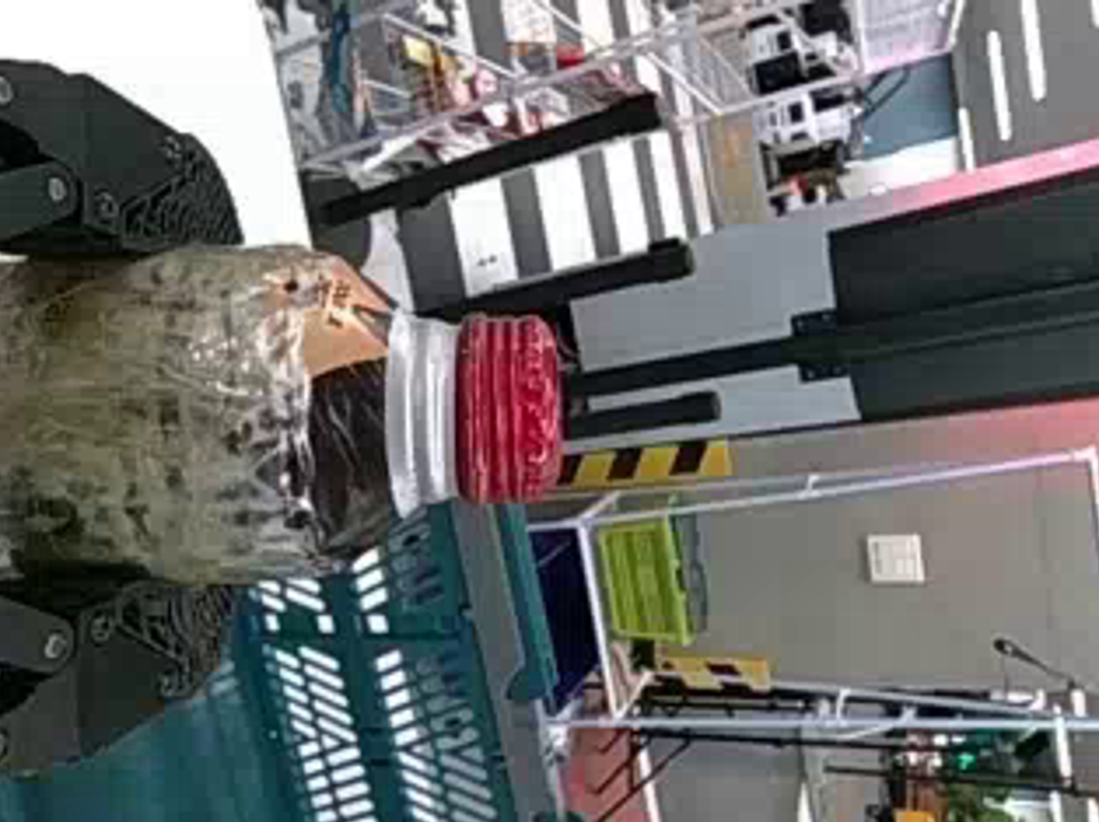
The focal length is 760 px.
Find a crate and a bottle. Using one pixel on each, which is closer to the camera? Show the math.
Crate: pixel (369, 701), depth ≈ 51.2 cm
Bottle: pixel (176, 411), depth ≈ 13.7 cm
Compare the depths: 13.7 < 51.2
Closer to the camera: bottle
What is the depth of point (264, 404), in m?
0.136
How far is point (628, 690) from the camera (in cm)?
201.7
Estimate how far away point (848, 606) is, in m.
2.023
